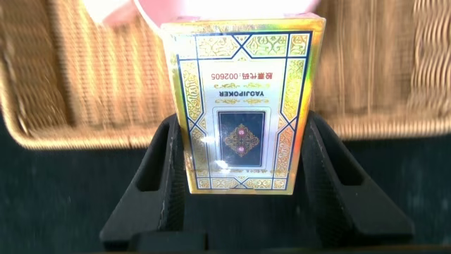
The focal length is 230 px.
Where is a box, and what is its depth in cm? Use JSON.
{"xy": [242, 62], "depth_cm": 8.9}
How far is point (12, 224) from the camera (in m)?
0.324
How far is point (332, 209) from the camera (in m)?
0.077
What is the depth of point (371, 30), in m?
0.210
